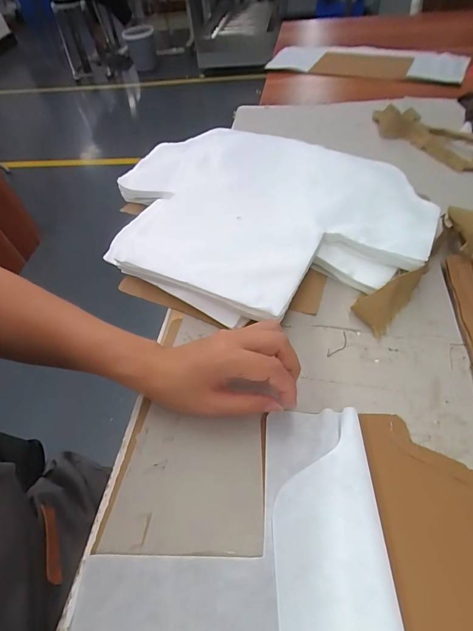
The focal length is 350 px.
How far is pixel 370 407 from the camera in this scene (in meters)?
0.320

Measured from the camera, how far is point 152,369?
28.9 cm

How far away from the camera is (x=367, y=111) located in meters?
0.626

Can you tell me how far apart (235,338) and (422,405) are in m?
0.182

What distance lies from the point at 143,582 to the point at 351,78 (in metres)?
0.923

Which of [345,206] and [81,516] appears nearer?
[81,516]

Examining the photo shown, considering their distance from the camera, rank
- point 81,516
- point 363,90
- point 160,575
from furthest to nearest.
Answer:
point 363,90
point 81,516
point 160,575

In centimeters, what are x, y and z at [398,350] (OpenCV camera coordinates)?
(16.3, 3.5, 35.5)

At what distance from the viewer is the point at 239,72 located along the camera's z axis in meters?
2.417

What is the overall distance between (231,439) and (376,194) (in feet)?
1.111

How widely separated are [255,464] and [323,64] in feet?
2.789

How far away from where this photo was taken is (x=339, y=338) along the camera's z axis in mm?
366

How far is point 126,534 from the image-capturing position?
27.3 cm

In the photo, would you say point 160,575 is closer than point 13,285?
Yes

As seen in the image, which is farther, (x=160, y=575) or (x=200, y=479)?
(x=200, y=479)

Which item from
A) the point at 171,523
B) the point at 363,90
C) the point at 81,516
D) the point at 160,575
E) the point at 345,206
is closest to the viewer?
the point at 160,575

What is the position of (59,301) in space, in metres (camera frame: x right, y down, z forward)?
(-0.167, -0.013, 0.331)

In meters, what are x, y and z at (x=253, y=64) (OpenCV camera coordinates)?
(0.113, -1.702, 2.389)

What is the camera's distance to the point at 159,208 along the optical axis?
0.464 meters

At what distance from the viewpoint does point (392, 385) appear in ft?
1.086

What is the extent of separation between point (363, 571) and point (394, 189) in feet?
1.316

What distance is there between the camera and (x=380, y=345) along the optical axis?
0.358 metres
